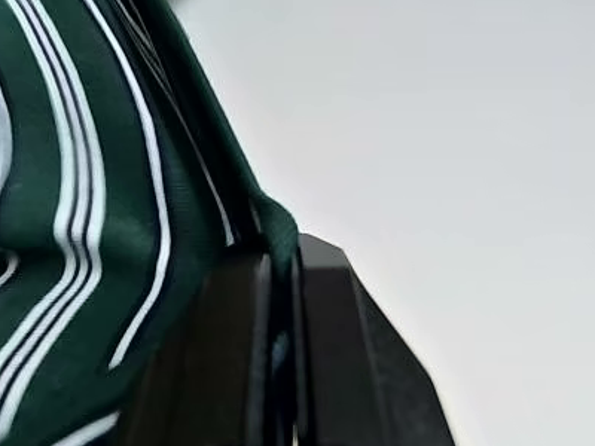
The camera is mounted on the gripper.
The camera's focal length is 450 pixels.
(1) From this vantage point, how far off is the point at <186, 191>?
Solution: The depth is 0.111 m.
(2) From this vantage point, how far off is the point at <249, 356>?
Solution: The depth is 0.063 m.
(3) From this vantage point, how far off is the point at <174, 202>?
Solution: The depth is 0.111 m.
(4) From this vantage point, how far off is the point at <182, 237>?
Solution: The depth is 0.109 m.
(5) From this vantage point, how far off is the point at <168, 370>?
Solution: The depth is 0.063 m.
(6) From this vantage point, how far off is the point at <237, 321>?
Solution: The depth is 0.067 m.
